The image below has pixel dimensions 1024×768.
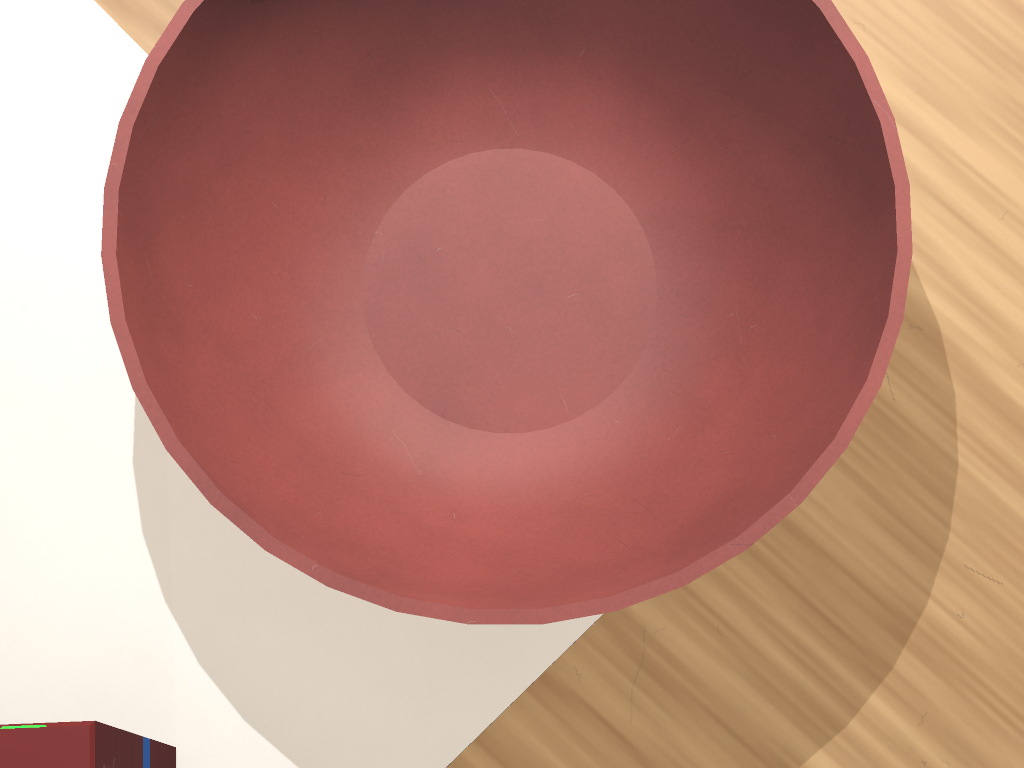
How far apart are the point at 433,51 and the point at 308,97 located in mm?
30

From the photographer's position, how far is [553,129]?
0.485 meters

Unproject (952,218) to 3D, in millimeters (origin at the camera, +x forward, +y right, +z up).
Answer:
(487, 100, 38)

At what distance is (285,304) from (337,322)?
0.013m

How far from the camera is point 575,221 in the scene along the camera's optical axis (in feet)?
1.581

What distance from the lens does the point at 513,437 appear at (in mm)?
471

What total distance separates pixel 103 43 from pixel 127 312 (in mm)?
98

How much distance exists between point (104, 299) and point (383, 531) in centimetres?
9.0

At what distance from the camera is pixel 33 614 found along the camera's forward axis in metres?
0.468

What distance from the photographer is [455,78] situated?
483mm

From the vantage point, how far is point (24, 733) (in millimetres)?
376

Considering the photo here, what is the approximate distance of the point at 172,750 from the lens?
456mm

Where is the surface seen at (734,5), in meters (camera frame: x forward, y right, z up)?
(0.456, 0.047, 0.080)

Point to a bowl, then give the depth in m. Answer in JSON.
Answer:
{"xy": [506, 284], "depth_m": 0.479}

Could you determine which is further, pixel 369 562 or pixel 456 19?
pixel 456 19

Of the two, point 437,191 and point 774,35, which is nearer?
point 774,35

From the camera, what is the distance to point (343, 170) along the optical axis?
1.579ft
